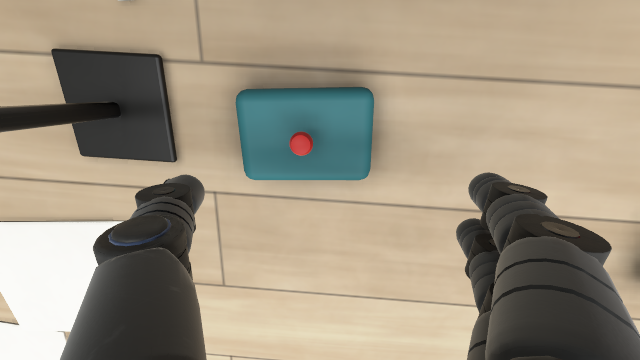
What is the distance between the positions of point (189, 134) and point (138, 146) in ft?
0.187

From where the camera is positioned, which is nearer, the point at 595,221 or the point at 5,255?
the point at 595,221

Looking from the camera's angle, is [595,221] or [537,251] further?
[595,221]

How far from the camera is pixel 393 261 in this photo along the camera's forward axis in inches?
12.36

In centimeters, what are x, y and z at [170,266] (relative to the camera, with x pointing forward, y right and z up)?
(7.5, -4.6, -2.6)

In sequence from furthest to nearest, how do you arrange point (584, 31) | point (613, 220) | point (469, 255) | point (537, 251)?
point (613, 220), point (584, 31), point (469, 255), point (537, 251)

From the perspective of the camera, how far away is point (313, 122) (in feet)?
0.739

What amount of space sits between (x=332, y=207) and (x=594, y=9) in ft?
0.981

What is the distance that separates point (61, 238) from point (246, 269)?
244 millimetres

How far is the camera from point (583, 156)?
0.258 m

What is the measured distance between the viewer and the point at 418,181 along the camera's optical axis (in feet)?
0.906

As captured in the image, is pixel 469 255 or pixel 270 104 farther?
pixel 270 104

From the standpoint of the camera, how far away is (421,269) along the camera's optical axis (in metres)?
0.316

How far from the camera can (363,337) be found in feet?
1.186

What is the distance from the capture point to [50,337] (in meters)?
0.390

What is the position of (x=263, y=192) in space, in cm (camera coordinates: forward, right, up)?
(29.0, -6.6, -1.5)

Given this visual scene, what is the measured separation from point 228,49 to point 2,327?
56.5 centimetres

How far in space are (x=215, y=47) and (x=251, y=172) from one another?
12.6cm

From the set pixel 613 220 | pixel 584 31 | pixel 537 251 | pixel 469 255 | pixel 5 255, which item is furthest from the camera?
pixel 5 255

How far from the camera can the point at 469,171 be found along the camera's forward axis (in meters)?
0.269

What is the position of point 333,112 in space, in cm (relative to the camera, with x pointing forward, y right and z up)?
(22.1, 1.2, 6.1)

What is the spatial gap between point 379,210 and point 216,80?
226mm

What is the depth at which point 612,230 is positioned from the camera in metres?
0.285
